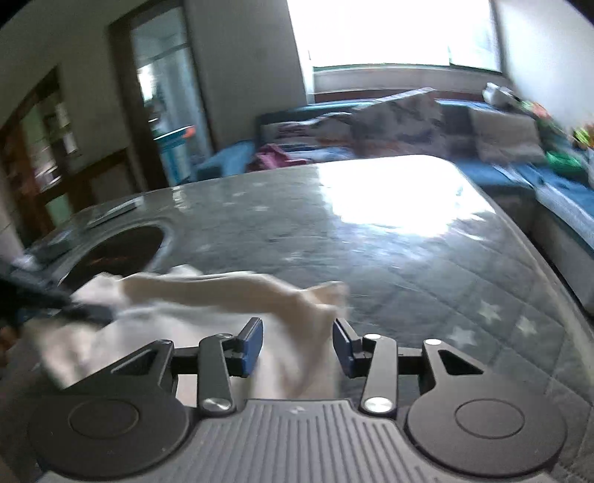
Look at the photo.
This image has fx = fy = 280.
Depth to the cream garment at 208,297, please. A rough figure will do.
23 cm
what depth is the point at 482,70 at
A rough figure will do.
179 cm
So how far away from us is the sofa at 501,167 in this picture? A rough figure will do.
130 cm
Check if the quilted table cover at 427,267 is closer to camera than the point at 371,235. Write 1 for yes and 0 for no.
1
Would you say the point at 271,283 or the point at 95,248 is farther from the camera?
The point at 95,248
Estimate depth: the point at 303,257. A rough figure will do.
29 cm
